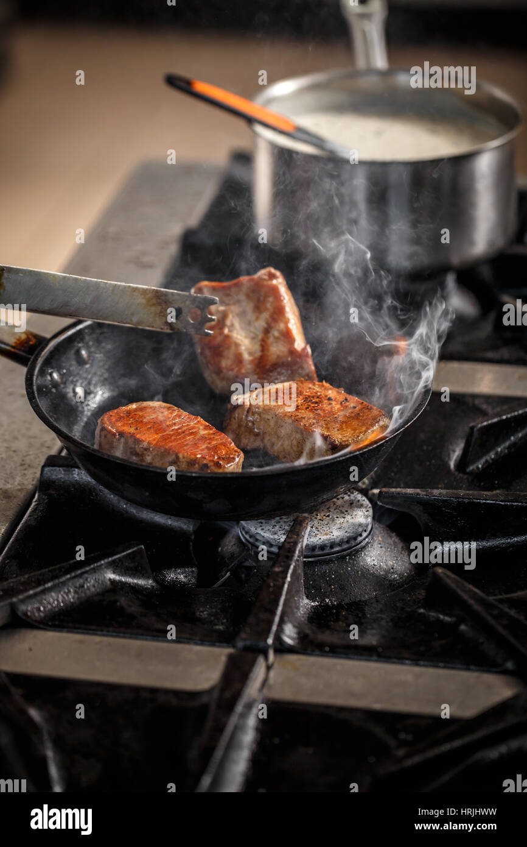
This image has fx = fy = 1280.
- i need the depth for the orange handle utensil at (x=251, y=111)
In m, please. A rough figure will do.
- 0.99 m
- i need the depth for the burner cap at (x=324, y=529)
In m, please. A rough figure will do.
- 0.82 m
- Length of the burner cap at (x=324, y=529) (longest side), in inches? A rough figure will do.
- 3 in
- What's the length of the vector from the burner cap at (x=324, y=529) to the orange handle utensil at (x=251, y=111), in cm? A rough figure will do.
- 35 cm
